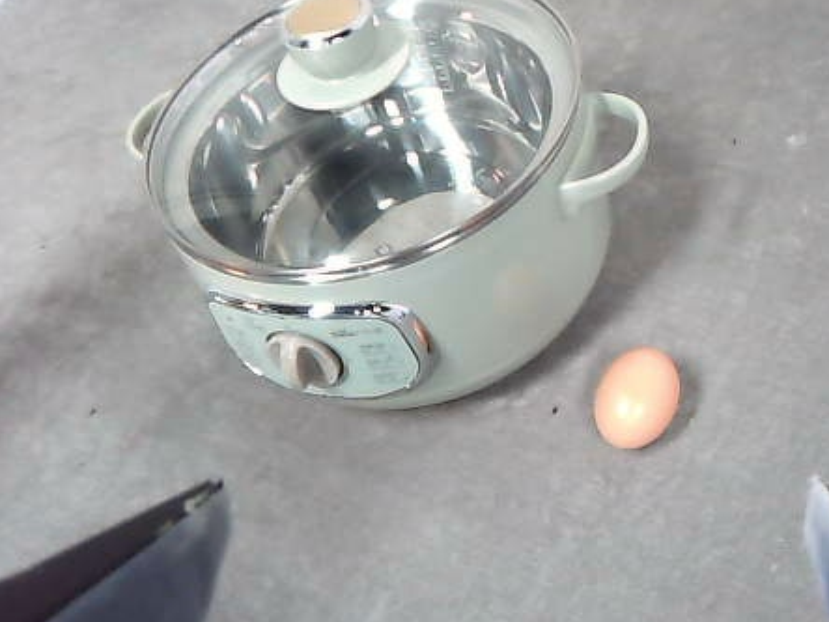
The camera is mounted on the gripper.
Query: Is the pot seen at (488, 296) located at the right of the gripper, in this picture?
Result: no
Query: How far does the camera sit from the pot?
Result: That's 0.418 m.
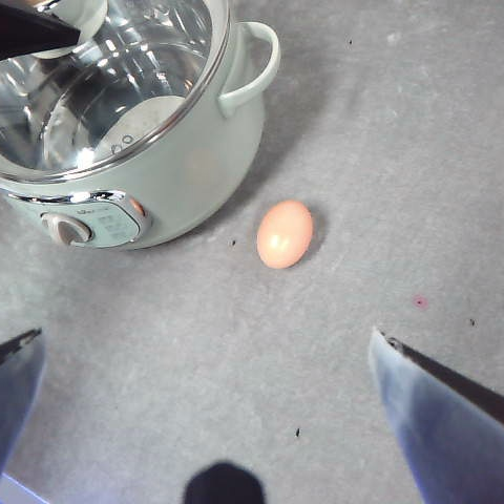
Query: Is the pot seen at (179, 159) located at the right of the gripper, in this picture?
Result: no
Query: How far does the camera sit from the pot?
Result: That's 0.338 m.
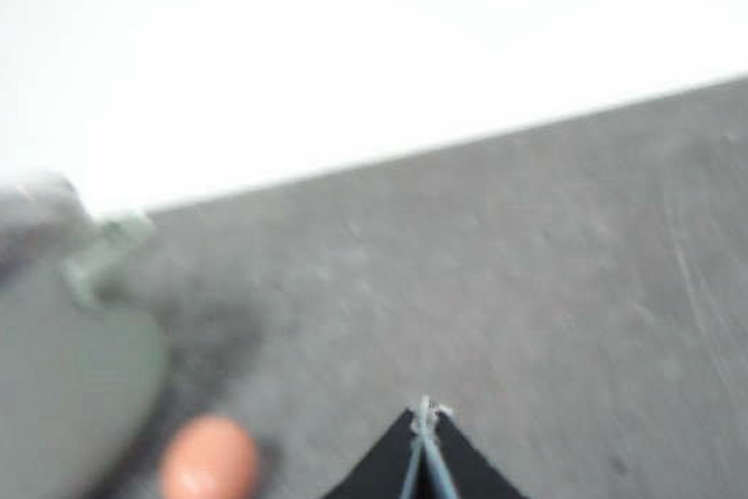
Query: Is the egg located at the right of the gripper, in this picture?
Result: no
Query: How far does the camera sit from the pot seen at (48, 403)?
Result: That's 0.308 m.
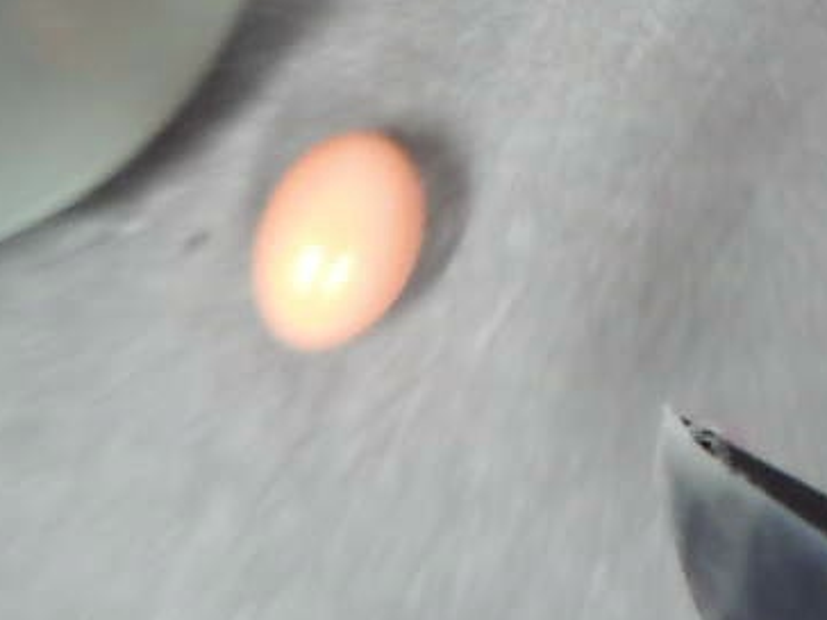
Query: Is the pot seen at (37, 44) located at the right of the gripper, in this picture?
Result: no
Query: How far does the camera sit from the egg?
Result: That's 0.263 m.
